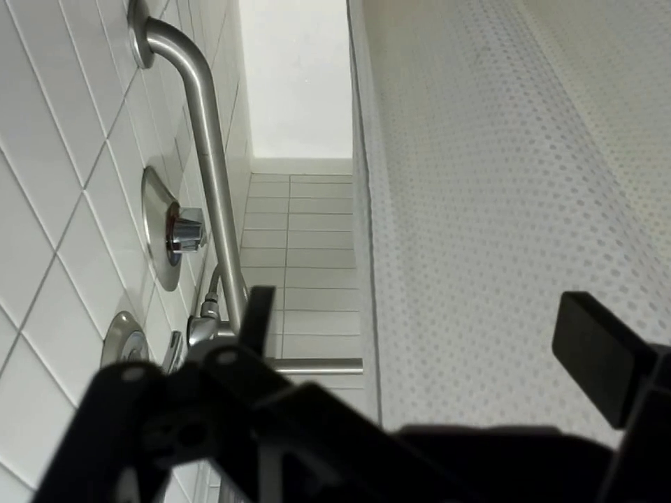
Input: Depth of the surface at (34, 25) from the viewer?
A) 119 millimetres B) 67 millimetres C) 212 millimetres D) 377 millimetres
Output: D
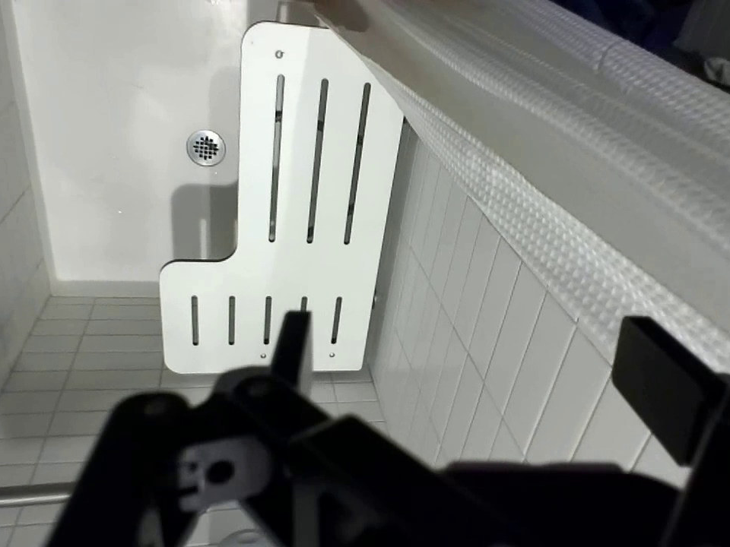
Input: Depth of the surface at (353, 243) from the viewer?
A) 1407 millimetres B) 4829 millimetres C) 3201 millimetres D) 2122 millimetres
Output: A
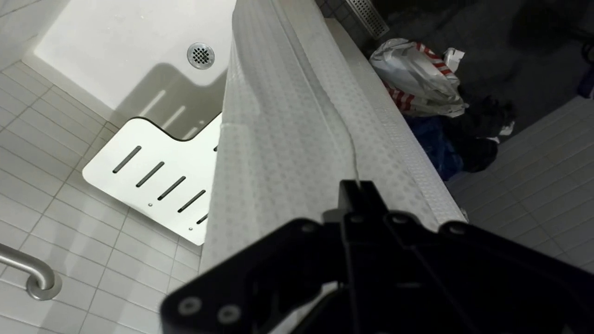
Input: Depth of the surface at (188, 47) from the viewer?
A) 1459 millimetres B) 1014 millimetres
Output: A
